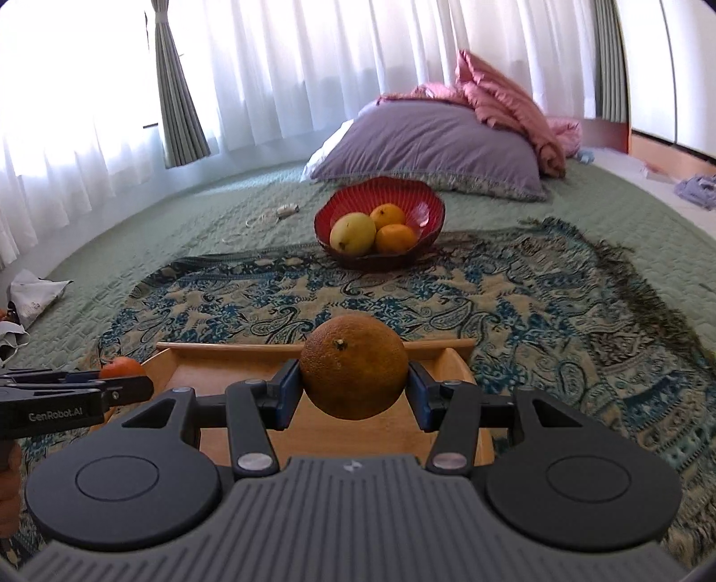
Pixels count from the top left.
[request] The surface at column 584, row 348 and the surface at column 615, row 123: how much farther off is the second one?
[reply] 83.7 cm
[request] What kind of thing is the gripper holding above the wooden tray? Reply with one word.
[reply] Fruit
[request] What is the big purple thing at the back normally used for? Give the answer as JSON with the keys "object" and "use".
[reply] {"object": "pillow", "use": "resting the head on while sleeping or lying down"}
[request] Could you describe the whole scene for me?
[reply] A black robot gripper is holding a round orange fruit above a wooden tray that sits on a dark paisley-patterned cloth. Behind it are a red bowl of fruit, a large purple pillow and a crumpled pink blanket on a pale green surface. Sheer white curtains hang in front of bright windows, and part of another gripper shows at the left edge.
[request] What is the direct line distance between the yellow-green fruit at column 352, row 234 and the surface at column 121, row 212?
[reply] 135.9 cm
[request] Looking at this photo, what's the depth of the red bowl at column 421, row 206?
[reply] 55.2 cm
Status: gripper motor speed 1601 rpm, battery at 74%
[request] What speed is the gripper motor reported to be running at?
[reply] 1601 rpm
